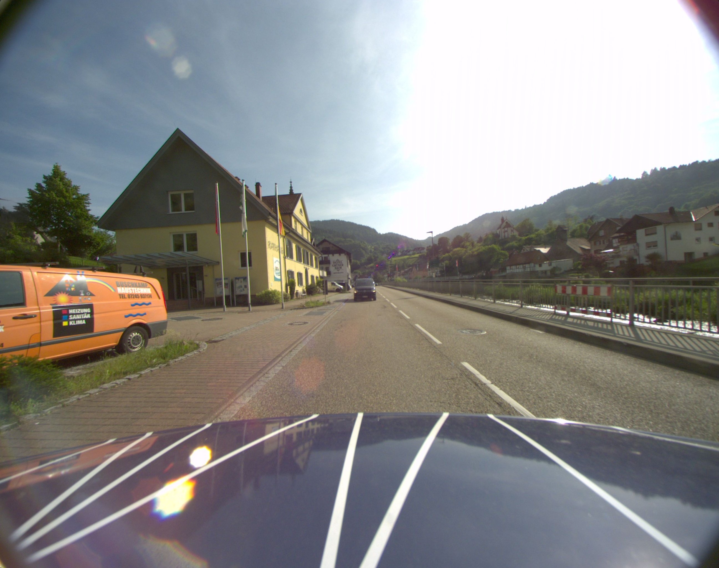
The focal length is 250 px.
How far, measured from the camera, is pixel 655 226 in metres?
47.4

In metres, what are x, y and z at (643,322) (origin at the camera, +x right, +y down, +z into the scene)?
(6.83, 0.87, 6.11)

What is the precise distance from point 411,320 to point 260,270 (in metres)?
13.9

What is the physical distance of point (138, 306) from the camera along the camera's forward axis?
5.87 m

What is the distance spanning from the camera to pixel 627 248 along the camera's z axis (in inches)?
2121

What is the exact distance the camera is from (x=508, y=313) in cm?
1012

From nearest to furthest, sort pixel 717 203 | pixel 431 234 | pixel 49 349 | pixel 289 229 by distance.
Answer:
pixel 49 349 < pixel 289 229 < pixel 431 234 < pixel 717 203

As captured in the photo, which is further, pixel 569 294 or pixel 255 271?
pixel 255 271

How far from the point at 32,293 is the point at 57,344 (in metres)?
0.91

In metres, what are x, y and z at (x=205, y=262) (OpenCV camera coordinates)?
(-12.05, -1.89, 19.58)

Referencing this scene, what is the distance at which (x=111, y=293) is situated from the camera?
5313 mm

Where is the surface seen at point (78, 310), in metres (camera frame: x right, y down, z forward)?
(-5.20, 0.44, 4.65)

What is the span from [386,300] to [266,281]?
9.87 meters

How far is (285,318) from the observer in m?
12.5

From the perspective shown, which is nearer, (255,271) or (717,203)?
(255,271)

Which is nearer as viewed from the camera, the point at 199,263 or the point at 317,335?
the point at 317,335

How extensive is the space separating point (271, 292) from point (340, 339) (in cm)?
1333

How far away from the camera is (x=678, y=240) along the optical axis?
4630 cm

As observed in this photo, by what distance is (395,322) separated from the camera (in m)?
10.1

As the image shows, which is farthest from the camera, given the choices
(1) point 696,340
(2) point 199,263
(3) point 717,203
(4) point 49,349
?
(3) point 717,203

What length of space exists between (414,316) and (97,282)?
33.8 ft

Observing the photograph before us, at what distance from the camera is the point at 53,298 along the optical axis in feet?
14.2

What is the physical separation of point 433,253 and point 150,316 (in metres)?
24.0
